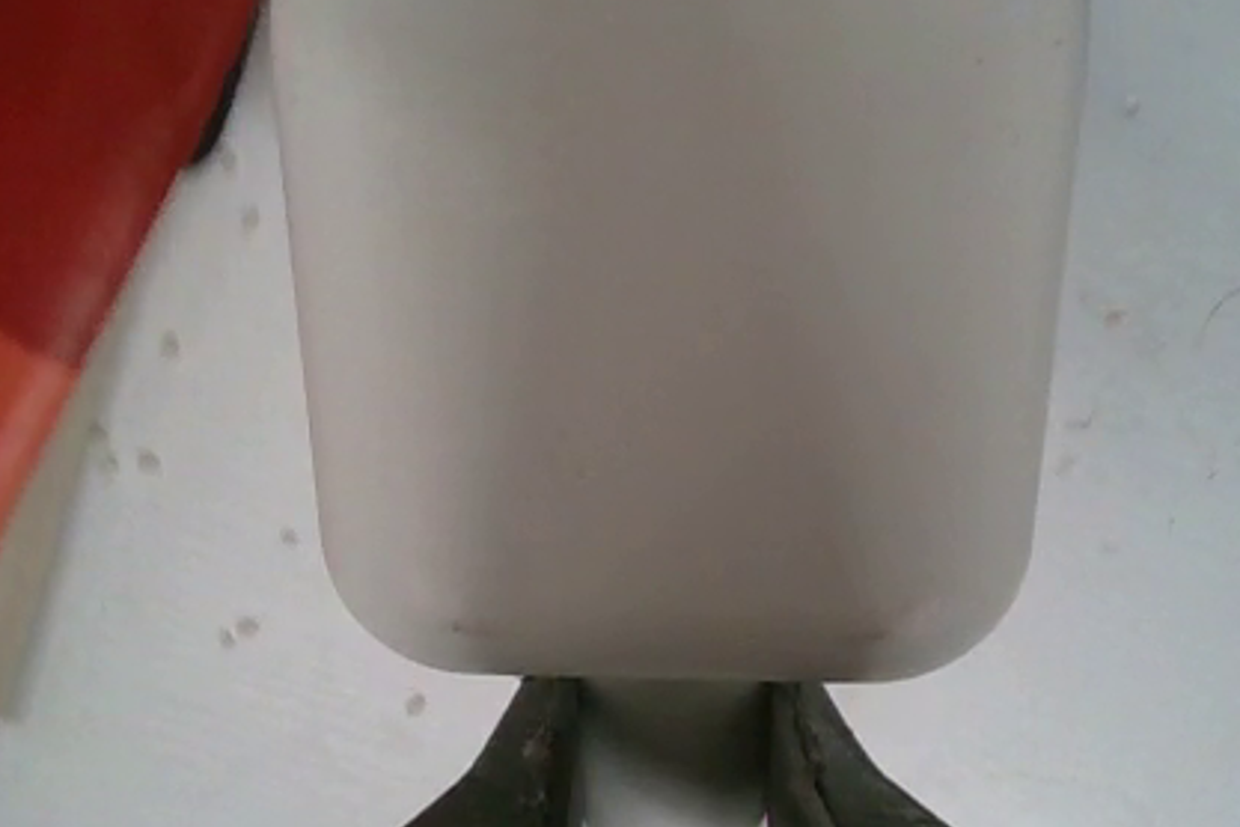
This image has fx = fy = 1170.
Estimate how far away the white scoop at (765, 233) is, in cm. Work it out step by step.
Real span ~ 7.2 cm
Endpoints: (289, 233), (1063, 233)
Span in pixels = 1063 - 289 = 774 px
Depth = focal length * real span / span in pixels = 1170 * 7.2 / 774 = 10.9 cm
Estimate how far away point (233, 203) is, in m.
0.206
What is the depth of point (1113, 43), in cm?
19.3
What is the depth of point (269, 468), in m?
0.221
